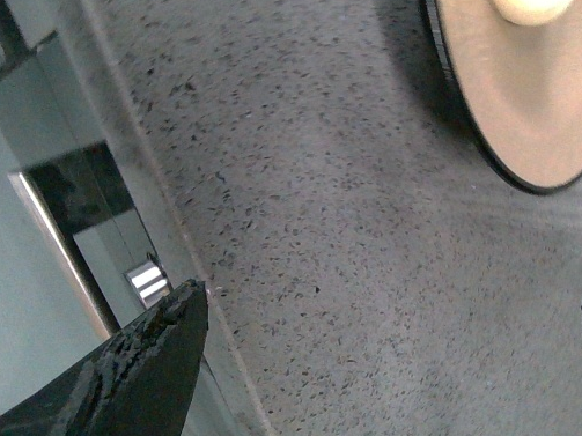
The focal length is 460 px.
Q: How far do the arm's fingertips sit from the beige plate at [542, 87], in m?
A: Measured from the fingertips, the beige plate is 0.203 meters away.
